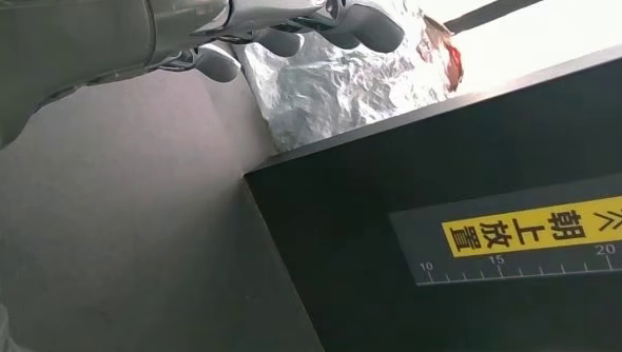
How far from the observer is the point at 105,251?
0.218 m

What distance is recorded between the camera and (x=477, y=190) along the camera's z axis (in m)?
0.239

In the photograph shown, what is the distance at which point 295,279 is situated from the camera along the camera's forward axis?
1.064ft

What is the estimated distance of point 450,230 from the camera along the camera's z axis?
0.833 ft

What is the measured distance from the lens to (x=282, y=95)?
35.9 centimetres

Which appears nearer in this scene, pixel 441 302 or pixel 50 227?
pixel 50 227

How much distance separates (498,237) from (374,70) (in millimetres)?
205

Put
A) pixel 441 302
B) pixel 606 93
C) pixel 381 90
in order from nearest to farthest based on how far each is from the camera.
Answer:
pixel 606 93 → pixel 441 302 → pixel 381 90

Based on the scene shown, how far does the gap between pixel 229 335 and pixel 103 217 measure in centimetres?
10.4

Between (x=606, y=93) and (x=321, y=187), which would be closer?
(x=606, y=93)

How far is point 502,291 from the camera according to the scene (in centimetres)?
25.3

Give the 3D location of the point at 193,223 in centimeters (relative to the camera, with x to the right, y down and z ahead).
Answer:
(-7.0, 2.8, 26.7)

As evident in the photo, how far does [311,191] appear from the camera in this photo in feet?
0.954

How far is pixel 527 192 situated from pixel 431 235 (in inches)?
2.25

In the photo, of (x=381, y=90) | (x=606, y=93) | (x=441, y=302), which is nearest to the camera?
(x=606, y=93)

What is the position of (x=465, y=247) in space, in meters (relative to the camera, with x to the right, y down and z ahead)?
(0.084, 0.039, 0.253)

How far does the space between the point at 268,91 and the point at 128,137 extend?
0.137m

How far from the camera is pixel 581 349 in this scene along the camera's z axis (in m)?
0.243

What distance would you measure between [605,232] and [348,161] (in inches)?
5.18

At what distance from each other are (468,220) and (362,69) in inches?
7.45

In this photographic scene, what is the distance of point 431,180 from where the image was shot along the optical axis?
24.9 centimetres

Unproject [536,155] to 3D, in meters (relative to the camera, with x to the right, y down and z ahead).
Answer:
(0.107, -0.010, 0.219)
